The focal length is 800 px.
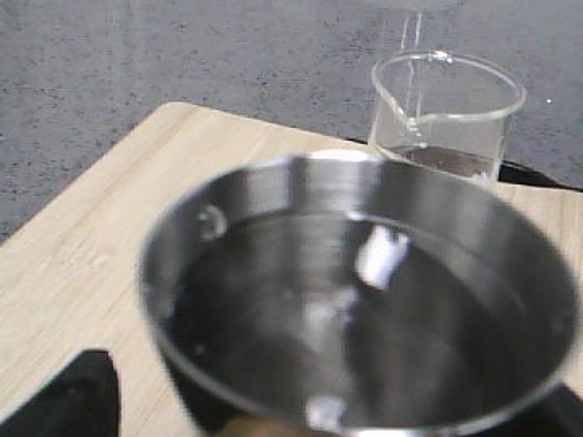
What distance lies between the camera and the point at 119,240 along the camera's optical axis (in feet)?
0.896

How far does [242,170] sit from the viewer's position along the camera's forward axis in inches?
4.60

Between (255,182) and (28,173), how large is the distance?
0.240m

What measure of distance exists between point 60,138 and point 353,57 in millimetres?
182

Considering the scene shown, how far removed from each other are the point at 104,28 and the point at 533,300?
40.7cm

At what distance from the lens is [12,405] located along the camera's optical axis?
0.700ft

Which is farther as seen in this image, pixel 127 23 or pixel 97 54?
pixel 127 23

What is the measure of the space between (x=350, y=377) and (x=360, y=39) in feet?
1.266

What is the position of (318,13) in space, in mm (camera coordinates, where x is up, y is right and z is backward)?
(134, 17, -516)

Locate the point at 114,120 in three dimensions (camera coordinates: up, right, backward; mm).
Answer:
(46, -84, -379)

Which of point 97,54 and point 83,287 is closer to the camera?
point 83,287

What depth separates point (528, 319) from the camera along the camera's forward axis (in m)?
0.107

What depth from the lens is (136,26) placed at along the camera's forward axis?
18.69 inches

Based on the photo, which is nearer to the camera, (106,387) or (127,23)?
(106,387)

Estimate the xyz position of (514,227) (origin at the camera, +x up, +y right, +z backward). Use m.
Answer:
(-0.001, 0.031, -0.112)

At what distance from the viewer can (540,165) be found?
0.373m

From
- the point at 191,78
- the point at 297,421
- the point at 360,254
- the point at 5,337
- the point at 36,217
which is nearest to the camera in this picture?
the point at 297,421

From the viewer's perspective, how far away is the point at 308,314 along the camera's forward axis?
12.5 cm

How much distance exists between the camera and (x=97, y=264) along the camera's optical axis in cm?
26.2

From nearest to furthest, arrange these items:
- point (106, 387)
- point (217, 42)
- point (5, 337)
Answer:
1. point (106, 387)
2. point (5, 337)
3. point (217, 42)

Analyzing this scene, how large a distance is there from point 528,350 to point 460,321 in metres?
0.015

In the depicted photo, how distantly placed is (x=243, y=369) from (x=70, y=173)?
0.234 meters

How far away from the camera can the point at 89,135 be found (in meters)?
0.365
